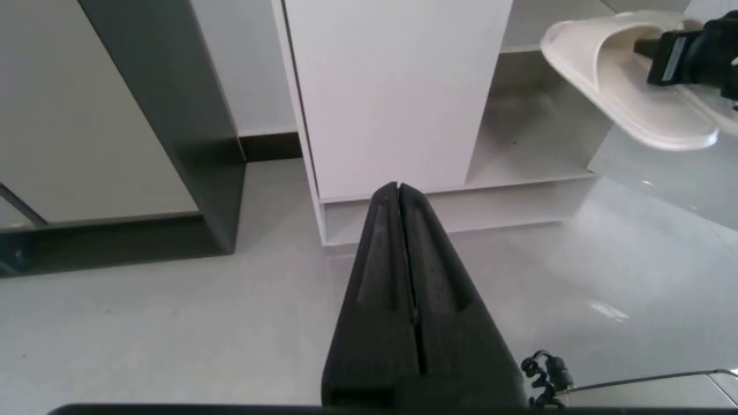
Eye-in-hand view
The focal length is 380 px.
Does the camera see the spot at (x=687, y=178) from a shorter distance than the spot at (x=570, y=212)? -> yes
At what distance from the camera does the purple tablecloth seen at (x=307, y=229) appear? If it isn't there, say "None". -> None
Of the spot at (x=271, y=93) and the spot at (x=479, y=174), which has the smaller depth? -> The spot at (x=479, y=174) is closest.
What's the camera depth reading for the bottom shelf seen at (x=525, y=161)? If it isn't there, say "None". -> It's 648 millimetres away.
